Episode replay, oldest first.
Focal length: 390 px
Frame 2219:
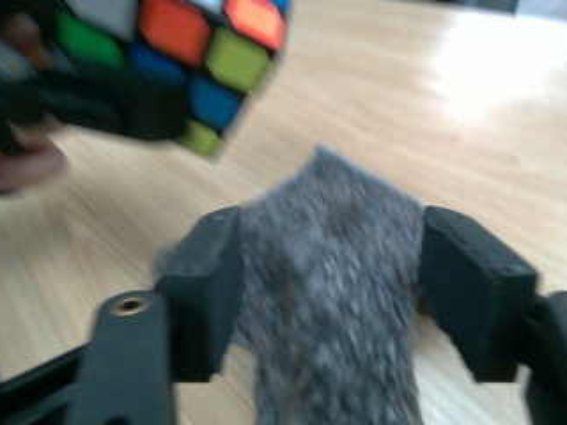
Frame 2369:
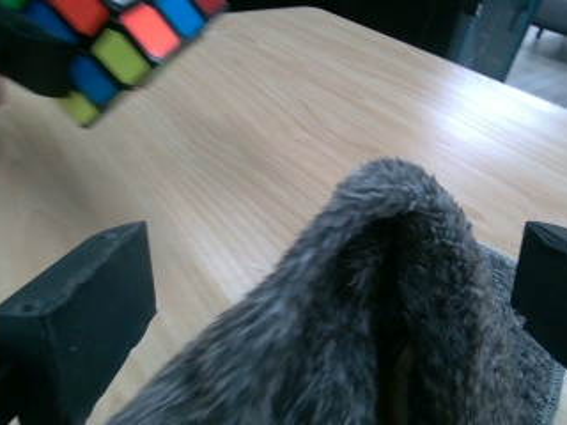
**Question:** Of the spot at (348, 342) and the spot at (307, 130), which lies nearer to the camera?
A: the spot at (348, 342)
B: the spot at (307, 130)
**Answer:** A

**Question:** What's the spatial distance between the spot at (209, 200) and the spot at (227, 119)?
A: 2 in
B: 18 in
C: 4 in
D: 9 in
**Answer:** C

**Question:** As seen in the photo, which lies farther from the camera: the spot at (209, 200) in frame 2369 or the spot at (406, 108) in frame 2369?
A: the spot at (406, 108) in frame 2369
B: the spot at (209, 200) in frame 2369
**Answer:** A

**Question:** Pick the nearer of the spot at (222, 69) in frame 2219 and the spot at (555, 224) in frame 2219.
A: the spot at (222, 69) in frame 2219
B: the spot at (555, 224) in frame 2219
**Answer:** A

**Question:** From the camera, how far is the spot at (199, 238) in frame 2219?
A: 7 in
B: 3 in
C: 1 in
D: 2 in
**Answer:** B

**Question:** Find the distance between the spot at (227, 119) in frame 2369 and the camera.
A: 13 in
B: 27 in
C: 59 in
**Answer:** A

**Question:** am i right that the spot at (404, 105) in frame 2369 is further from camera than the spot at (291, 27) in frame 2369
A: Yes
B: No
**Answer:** B

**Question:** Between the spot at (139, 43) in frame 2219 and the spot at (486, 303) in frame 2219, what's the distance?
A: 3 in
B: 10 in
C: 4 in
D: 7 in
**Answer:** C

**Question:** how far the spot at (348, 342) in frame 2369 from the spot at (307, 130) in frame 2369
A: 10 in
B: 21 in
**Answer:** A

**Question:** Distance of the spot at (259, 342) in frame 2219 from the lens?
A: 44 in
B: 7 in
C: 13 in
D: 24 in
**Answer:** B

